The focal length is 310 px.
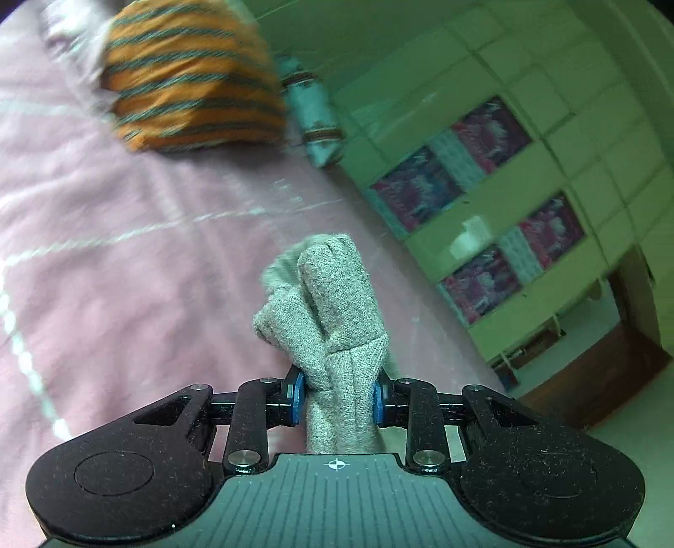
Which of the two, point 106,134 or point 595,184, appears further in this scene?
point 595,184

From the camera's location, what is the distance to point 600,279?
1.741 metres

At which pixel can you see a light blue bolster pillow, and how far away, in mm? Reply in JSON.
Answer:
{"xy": [311, 113], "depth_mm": 745}

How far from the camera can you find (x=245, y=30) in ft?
0.827

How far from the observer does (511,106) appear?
1483 mm

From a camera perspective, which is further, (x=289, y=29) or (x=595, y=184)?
(x=595, y=184)

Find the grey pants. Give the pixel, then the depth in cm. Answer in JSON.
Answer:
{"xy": [324, 304], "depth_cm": 12.6}

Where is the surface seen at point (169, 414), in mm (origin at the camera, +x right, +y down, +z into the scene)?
(-51, 37, 79)

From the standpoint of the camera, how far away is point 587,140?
1425mm

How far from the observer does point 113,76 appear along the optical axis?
0.173m

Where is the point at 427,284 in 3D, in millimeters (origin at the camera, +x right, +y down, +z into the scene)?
(337, -27, 1159)

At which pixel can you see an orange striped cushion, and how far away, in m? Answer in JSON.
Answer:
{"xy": [189, 80], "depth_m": 0.216}

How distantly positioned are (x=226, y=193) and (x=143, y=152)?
0.095m

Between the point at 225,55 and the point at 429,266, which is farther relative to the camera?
the point at 429,266

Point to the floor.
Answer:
(632, 421)

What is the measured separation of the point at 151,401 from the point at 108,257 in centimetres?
7.6

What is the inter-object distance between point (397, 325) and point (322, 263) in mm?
389

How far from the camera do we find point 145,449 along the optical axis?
55 mm

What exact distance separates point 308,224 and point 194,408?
1.237 ft

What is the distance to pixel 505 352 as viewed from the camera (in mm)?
2112

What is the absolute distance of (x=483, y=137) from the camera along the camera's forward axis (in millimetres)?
1592
